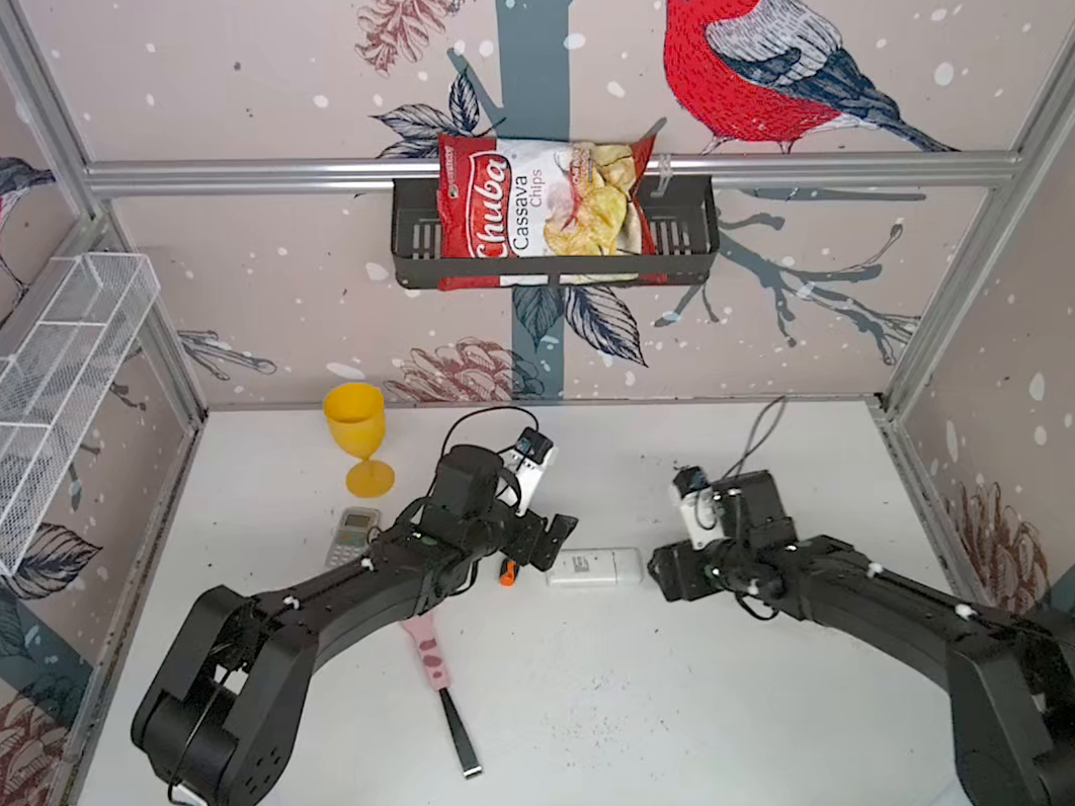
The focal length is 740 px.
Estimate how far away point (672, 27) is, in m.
0.859
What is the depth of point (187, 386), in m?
1.222
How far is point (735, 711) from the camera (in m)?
0.868
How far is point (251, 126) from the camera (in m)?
0.924
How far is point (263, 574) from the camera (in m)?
1.026
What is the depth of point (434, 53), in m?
0.870
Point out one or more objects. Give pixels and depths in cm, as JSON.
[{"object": "red cassava chips bag", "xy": [499, 193], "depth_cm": 88.4}]
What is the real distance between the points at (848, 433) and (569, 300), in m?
0.508
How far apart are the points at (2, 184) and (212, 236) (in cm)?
24.9
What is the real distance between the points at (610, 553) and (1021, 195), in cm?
71.2
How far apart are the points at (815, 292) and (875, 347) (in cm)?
16.3
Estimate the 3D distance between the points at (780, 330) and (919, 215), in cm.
24.9
